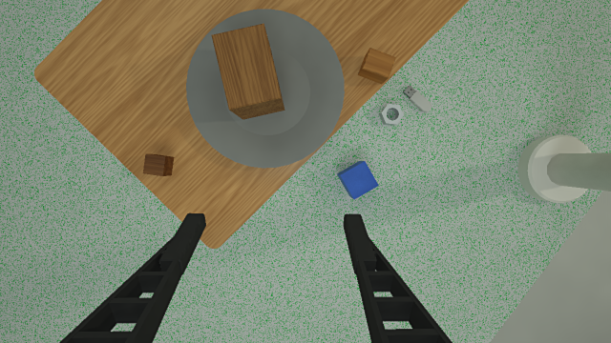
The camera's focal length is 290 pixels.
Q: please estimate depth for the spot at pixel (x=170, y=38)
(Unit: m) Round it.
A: 0.39
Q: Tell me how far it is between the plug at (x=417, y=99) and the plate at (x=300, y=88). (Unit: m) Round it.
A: 0.16
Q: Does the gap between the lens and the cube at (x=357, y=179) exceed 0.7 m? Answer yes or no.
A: no
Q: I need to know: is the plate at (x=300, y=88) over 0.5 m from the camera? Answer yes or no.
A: no
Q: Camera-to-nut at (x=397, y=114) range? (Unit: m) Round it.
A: 0.39
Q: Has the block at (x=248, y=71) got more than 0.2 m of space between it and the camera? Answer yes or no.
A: yes
